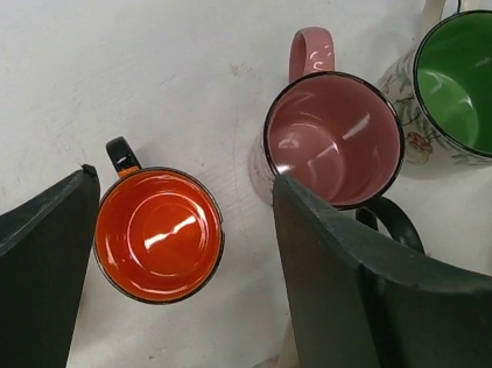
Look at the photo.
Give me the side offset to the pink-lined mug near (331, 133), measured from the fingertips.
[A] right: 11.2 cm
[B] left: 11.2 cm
[A]
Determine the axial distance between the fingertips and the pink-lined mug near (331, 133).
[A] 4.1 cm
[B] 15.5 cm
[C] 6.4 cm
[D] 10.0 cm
[B]
